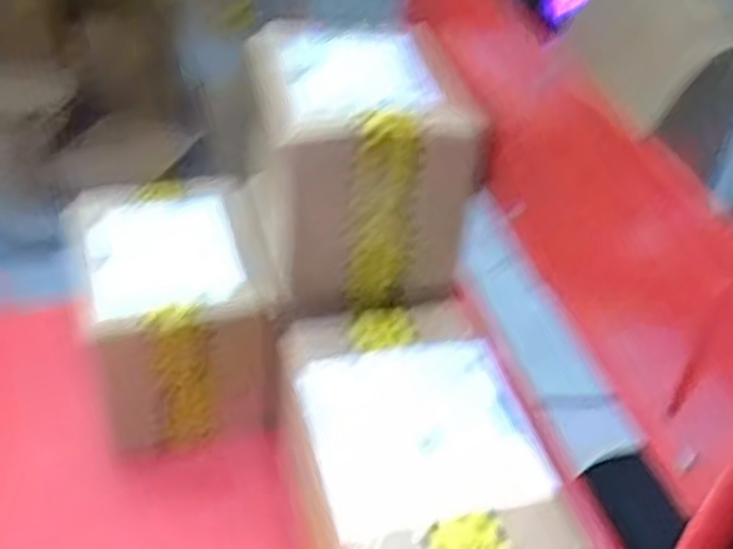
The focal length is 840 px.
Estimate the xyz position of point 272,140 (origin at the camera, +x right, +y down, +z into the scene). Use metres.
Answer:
(-0.092, -0.131, 0.822)

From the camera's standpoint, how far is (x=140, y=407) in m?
0.708

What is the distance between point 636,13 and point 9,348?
125.1 cm

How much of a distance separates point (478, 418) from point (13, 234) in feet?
3.199

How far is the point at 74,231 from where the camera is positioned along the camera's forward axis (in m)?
1.393

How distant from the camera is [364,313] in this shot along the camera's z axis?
69.4 cm

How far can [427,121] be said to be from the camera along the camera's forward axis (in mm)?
636

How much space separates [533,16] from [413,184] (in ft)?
3.437

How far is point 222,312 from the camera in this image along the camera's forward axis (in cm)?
70.6

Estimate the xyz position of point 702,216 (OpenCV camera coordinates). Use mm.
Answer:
(282, -48, 708)

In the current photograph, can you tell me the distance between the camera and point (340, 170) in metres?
0.668

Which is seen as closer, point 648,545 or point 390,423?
point 390,423

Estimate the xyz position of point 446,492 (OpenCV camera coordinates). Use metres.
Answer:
(0.053, 0.145, 0.562)

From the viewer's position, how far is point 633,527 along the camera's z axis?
0.694 m

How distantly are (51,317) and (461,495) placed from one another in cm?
49.8

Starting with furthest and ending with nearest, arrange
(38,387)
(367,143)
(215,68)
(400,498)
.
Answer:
(215,68) > (38,387) > (367,143) > (400,498)

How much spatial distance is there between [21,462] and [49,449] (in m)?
0.028

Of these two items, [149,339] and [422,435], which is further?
[149,339]

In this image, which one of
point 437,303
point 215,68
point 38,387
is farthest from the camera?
point 215,68

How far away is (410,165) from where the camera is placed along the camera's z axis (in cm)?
63.7

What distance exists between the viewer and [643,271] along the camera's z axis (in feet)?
2.257

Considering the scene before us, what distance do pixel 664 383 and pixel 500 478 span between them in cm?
19.3
